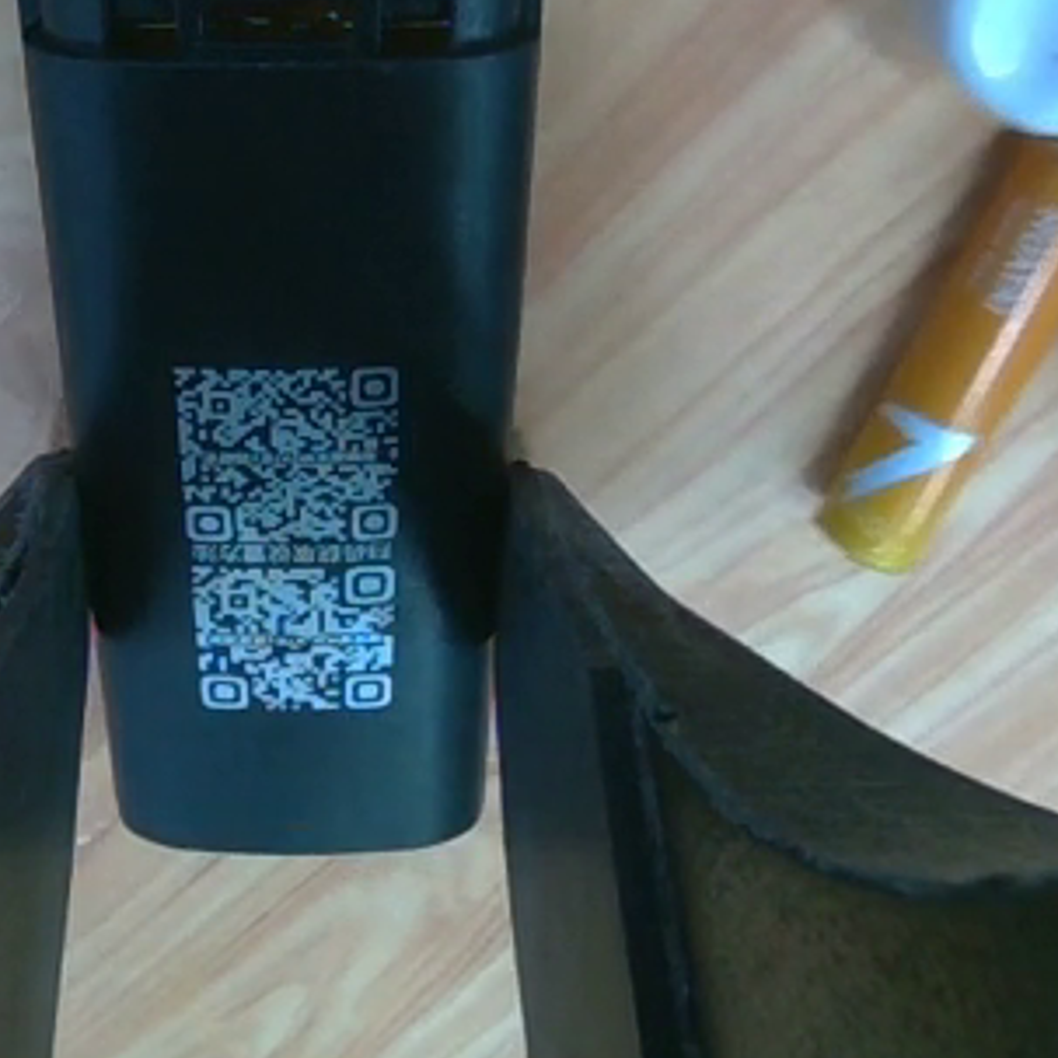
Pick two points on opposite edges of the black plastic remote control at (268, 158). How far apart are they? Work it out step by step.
Physical size ≈ 3.8 cm
Edge pixels: (36, 158), (532, 158)
Size in pixels = 532 - 36 = 496 px
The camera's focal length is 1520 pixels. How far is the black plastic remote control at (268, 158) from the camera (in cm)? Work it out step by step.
Depth = focal length · physical size / size in pixels = 1520 · 3.8 / 496 = 11.6 cm
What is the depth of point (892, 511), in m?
0.14
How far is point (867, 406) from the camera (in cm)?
14.6
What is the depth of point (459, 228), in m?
0.12
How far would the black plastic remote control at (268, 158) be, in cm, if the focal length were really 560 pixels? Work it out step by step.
Depth = focal length · physical size / size in pixels = 560 · 3.8 / 496 = 4.3 cm
